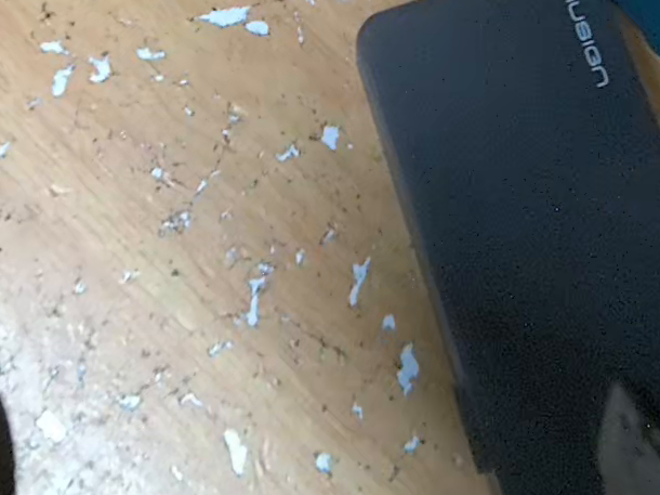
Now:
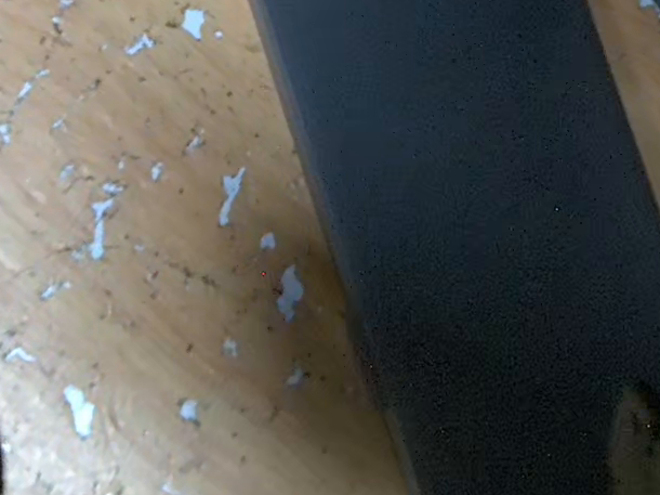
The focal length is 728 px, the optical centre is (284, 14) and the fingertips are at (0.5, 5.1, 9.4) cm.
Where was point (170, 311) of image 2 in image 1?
[309, 374]
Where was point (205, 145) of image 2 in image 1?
[338, 237]
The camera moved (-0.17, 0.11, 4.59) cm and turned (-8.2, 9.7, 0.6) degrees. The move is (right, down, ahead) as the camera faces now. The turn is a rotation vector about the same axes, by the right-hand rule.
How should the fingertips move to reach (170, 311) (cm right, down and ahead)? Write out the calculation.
Match in image 1: (309, 374)
Lens distortion: small, but non-square pixels can throw off triangulation
Depth ≈ 15.9 cm
Right of the camera ≈ -2.5 cm
Down from the camera ≈ 6.1 cm
Offset = (right, down, depth) - fingertips = (-2.5, 6.1, 15.9) - (0.5, 5.1, 9.4) = (-3.0, 1.0, 6.5) cm
Would the fingertips close on that exact spot? no
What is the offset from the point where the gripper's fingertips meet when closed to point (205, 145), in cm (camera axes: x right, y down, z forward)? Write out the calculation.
Match in image 1: (338, 237)
Lens distortion: small, but non-square pixels can throw off triangulation
Depth ≈ 16.5 cm
Right of the camera ≈ -1.8 cm
Down from the camera ≈ 2.8 cm
Offset = (right, down, depth) - fingertips = (-1.8, 2.8, 16.5) - (0.5, 5.1, 9.4) = (-2.3, -2.3, 7.1) cm
Would the fingertips close on that exact spot? no
